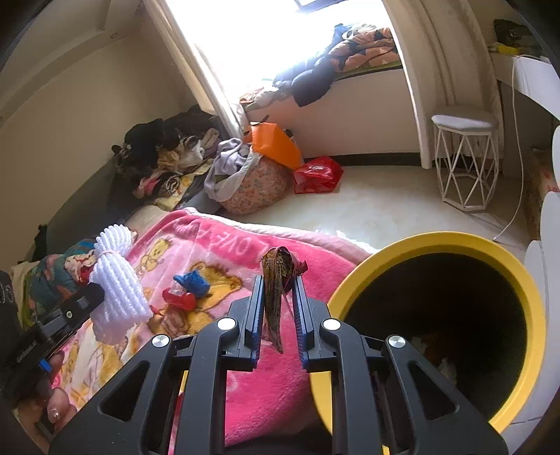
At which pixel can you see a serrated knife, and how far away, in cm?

not in the image

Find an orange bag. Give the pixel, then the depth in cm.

(x=277, y=143), 140.5 cm

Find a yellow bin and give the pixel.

(x=438, y=241)

